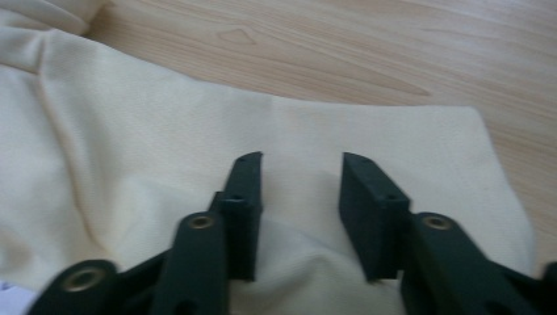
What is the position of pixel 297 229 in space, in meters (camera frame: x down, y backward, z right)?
(0.023, -0.090, 0.006)

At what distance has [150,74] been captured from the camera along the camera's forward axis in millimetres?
116

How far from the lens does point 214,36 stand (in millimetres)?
152

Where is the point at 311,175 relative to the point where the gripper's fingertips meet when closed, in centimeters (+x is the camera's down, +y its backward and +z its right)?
(0.0, 1.1, 0.3)

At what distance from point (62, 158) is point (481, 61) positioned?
0.195 m

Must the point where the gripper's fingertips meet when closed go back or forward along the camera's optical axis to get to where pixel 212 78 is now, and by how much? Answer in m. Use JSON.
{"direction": "forward", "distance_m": 0.027}

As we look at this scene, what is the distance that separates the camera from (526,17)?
167mm

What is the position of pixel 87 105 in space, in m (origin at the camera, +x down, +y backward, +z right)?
(-0.019, -0.107, -0.072)

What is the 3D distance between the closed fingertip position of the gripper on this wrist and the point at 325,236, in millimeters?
31

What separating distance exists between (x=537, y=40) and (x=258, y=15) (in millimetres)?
157

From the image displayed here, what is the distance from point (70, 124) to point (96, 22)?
0.284ft

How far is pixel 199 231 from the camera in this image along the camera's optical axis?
0.063 m

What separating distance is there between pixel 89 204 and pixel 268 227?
0.187ft

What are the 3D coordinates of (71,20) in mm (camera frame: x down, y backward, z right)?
(-65, -135, -99)

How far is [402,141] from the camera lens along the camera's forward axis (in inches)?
5.01

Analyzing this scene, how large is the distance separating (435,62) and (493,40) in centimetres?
4.2

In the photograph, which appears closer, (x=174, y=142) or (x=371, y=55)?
(x=174, y=142)

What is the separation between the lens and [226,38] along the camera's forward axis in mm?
151

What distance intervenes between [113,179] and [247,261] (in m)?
0.056

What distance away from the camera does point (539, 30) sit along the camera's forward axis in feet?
0.533

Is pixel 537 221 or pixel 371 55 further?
pixel 371 55

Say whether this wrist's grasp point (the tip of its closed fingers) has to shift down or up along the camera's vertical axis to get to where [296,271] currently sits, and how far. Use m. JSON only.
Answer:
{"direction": "down", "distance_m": 0.025}

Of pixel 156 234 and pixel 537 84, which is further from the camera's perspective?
pixel 537 84

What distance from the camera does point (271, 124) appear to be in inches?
5.12

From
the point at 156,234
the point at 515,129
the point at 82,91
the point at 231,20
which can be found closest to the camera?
the point at 156,234

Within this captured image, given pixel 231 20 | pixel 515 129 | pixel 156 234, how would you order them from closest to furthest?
pixel 156 234, pixel 515 129, pixel 231 20

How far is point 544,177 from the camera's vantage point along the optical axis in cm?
12.2
